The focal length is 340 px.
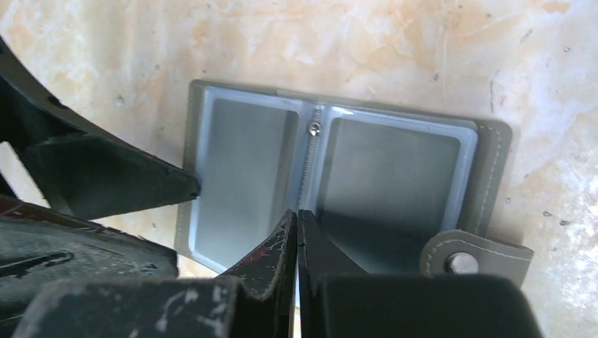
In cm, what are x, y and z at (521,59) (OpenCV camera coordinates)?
(7.9, -3.9, 11.6)

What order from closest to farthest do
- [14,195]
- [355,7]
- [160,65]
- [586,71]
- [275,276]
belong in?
[275,276], [586,71], [355,7], [14,195], [160,65]

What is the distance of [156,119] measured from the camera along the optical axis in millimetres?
215

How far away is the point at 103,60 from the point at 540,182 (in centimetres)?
27.1

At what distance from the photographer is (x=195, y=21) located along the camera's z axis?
193 mm

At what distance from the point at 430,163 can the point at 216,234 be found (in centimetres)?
11.9

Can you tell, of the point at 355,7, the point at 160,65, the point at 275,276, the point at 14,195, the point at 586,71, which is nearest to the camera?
the point at 275,276

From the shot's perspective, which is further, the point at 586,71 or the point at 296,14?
the point at 296,14

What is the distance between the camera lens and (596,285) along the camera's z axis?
0.355 feet

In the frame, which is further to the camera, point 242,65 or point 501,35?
point 242,65

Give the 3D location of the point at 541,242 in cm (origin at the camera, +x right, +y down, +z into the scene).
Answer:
(8.7, 2.6, 11.5)

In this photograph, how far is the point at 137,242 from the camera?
0.122 metres

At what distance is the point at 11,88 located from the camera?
15.0 centimetres

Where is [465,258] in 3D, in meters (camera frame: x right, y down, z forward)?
(0.056, 0.030, 0.110)

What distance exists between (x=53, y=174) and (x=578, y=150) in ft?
0.734

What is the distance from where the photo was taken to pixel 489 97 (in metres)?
0.121

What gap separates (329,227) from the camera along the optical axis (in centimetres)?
15.0

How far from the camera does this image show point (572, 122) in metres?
0.109

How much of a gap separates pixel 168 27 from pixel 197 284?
209 mm

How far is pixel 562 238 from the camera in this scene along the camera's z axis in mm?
112

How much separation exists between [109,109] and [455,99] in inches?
8.87

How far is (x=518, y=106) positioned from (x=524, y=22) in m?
0.030

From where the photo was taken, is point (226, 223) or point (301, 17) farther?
point (226, 223)
